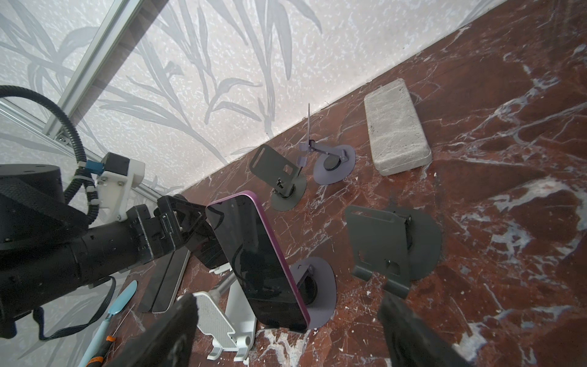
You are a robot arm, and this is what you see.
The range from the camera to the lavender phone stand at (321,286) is 10.5 inches.
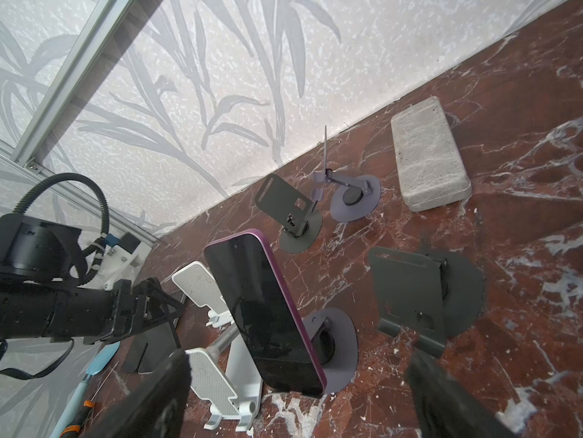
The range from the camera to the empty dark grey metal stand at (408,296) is 8.0 inches.
